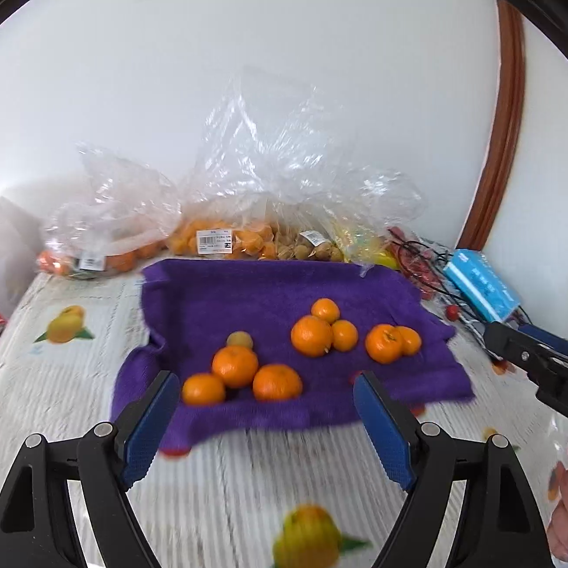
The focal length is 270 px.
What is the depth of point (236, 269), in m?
0.345
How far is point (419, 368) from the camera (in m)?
0.279
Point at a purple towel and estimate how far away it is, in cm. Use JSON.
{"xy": [195, 302], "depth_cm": 32.4}
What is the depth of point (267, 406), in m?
0.198
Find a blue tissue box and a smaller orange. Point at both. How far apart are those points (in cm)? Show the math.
Blue tissue box: at (469, 271), depth ~ 38.0 cm
Smaller orange: at (345, 336), depth ~ 27.8 cm
Offset across the image ~ 29.4 cm
Depth offset = 38.0 - 27.8 = 10.2 cm
Total distance = sqrt(offset across the image**2 + depth offset**2) = sqrt(29.4**2 + 10.2**2) = 31.1 cm
